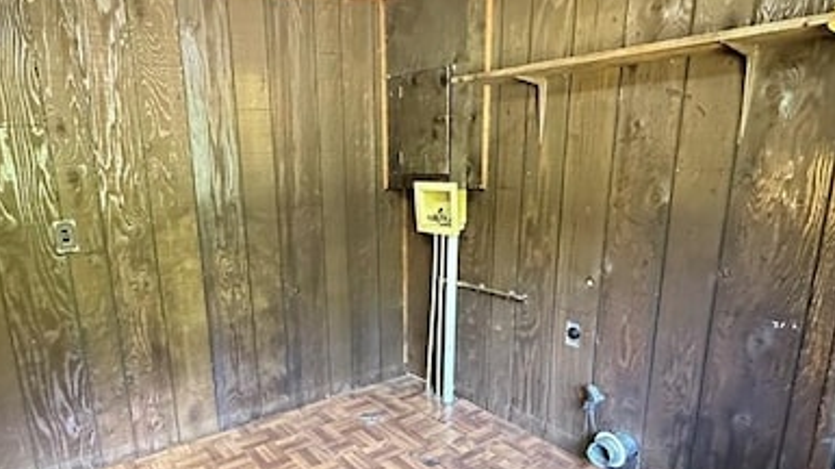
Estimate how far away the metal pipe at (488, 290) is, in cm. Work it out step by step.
Opposite edges: (457, 283), (527, 300)
Physical size ~ 35.1 cm
Size in the image = sqrt((527 - 457)**2 + (300 - 283)**2) = 72 px
Focal length ~ 560 px
Depth = focal length * physical size / size in the image = 560 * 35.1 / 72 = 273.0 cm
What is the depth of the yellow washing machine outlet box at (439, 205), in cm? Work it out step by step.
Opposite edges: (439, 181), (439, 236)
Physical size ~ 27.1 cm
Size in the image = 236 - 181 = 55 px
Depth = focal length * physical size / size in the image = 560 * 27.1 / 55 = 275.9 cm
